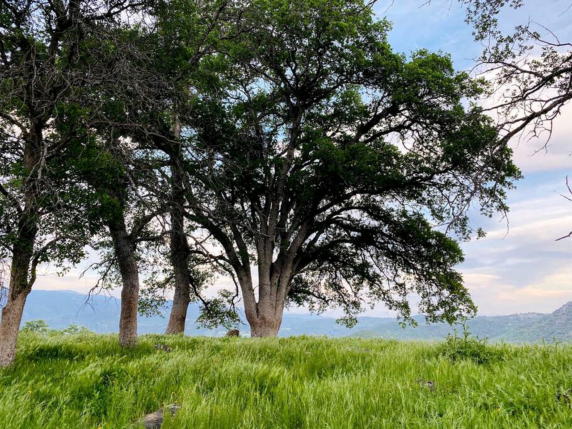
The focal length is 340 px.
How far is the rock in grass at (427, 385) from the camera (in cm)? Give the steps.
Endpoints: (418, 382), (434, 387)
True size ≈ 23.3 cm
Size in pixels = √((434 - 418)² + (387 - 382)²) = 17 px
Distance = focal length · true size / size in pixels = 340 · 23.3 / 17 = 466.0 cm
